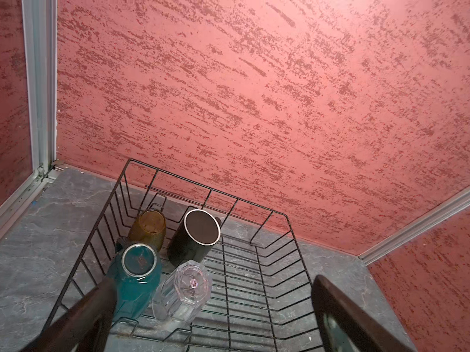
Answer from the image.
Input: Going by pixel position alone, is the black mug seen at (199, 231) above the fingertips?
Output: yes
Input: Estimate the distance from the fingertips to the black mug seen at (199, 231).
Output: 291 mm
